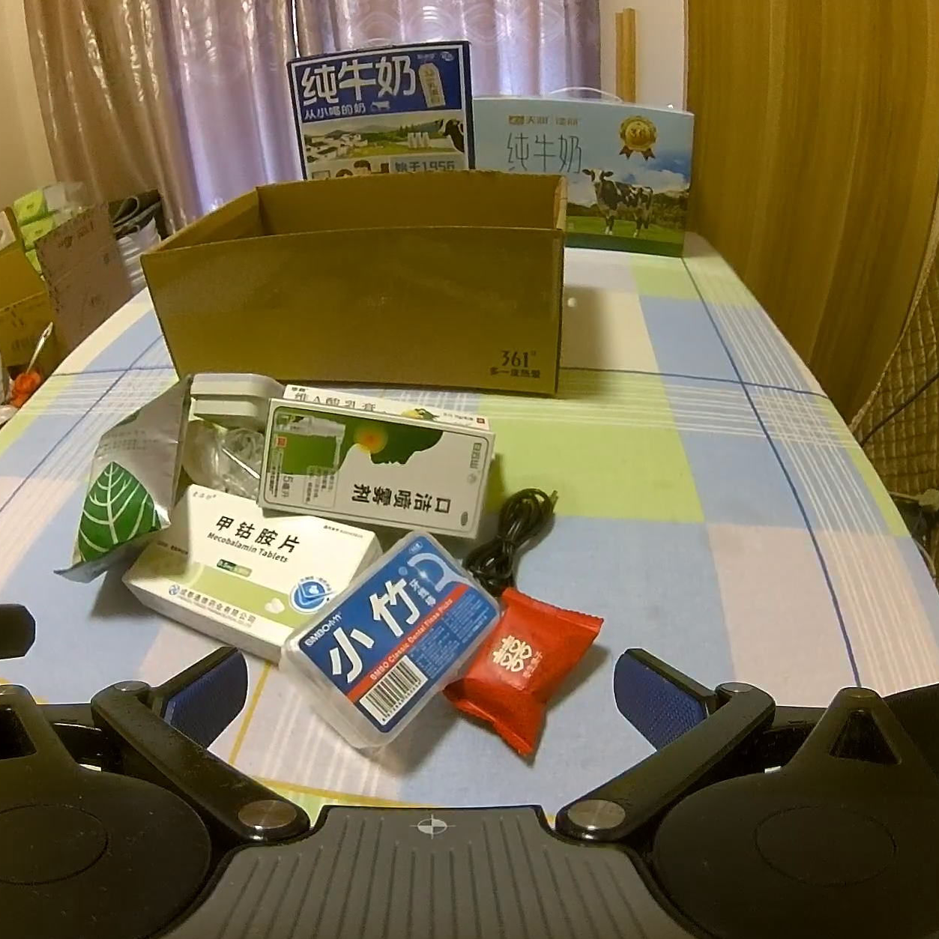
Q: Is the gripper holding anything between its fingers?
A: No, it isn't holding anything.
Q: Which is nearer to the camera, would you say: the red candy packet seen at (x=529, y=666) or the cardboard box seen at (x=357, y=299)?
A: the red candy packet
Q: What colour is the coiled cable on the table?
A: The coiled cable is black.
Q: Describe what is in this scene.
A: A gripper faces a table covered with a checked cloth, where small packages, medicine boxes and a coiled cable lie in a pile. Behind the pile is an open cardboard box, with two milk cartons further back. Curtains hang in the background and a wooden panel stands to the right.
Q: Please work out how wide the blue floss-pick case seen at (x=396, y=644) is. In mm, please.
A: 55 millimetres
Q: Pick the nearer of the blue floss-pick case seen at (x=396, y=644) and the green-and-white spray carton seen at (x=379, y=471).
A: the blue floss-pick case
